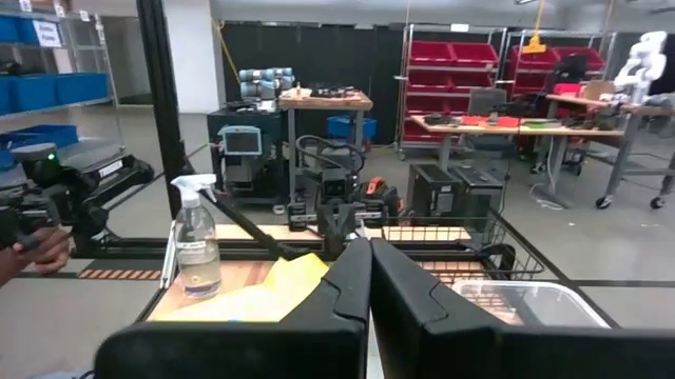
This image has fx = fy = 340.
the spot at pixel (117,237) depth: 870 millimetres.
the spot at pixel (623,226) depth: 2852 millimetres.
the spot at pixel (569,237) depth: 2666 millimetres.
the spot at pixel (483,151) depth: 3830 millimetres.
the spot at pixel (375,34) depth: 4359 millimetres.
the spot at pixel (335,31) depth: 4379 millimetres.
